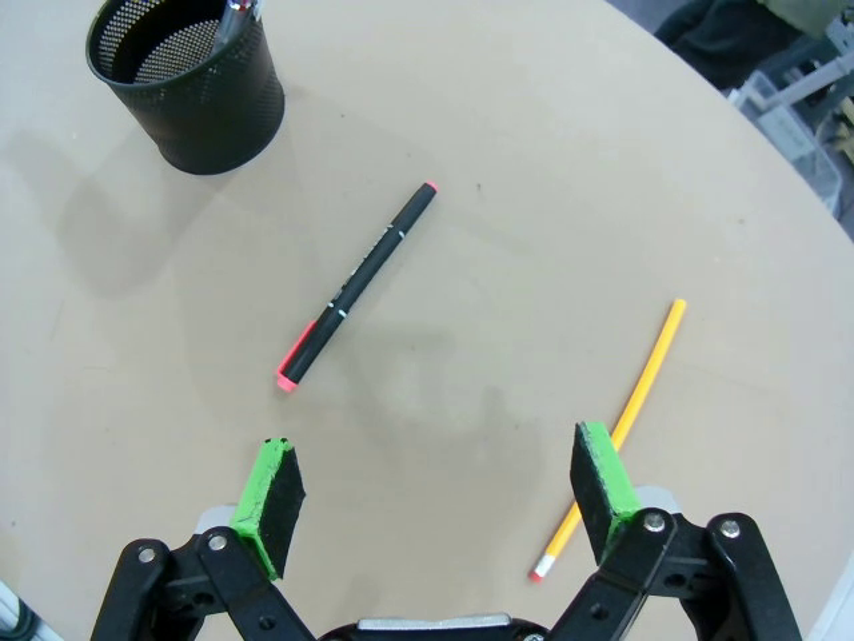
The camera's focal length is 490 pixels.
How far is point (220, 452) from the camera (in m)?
0.231
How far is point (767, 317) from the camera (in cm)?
28.3
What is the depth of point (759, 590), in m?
0.065
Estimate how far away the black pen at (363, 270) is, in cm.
25.4
